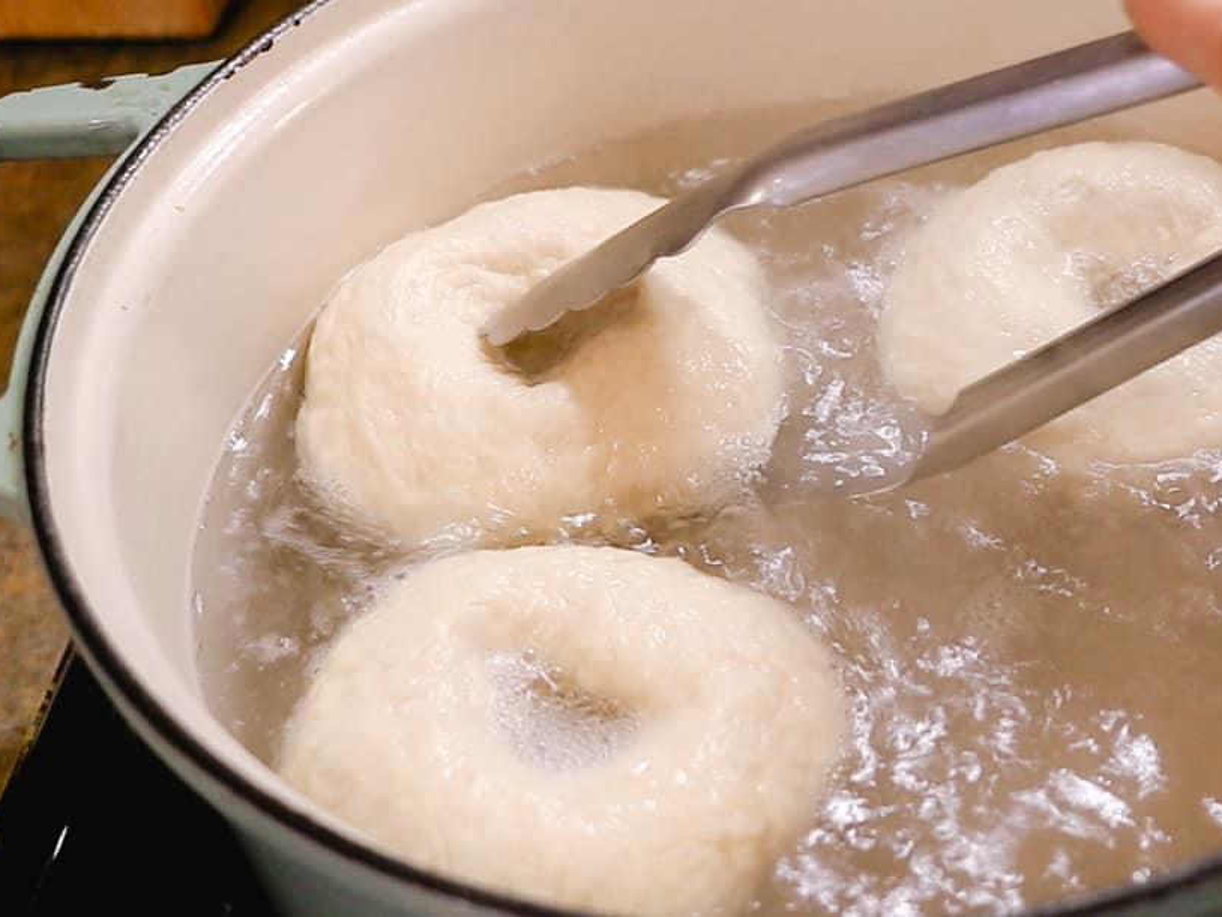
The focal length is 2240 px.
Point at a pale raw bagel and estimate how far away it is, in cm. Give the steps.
Position in the image: (617, 806)
Opposite edges: (297, 713), (838, 746)
Span in the image = sqrt((838 - 297)**2 + (746 - 713)**2) = 542 px
Actual span ~ 10.3 cm
Distance = focal length * actual span / span in the image = 2240 * 10.3 / 542 = 42.6 cm
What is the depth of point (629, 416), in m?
0.489
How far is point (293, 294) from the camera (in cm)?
52.5
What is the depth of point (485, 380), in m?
0.492
